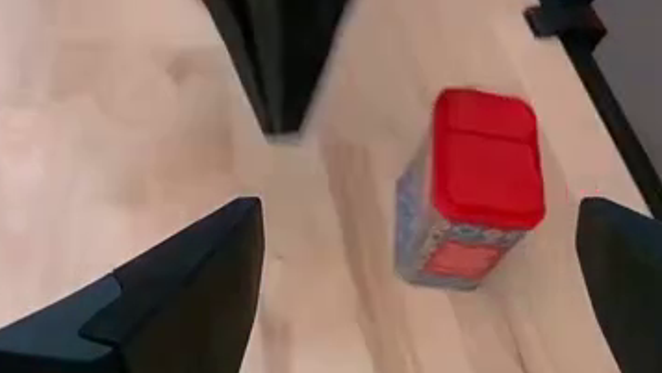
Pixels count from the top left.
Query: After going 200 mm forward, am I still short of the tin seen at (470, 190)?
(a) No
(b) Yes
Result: (a) No
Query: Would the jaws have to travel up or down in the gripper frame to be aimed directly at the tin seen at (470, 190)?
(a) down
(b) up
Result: (a) down
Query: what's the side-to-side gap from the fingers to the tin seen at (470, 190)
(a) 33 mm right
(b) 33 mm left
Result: (a) 33 mm right
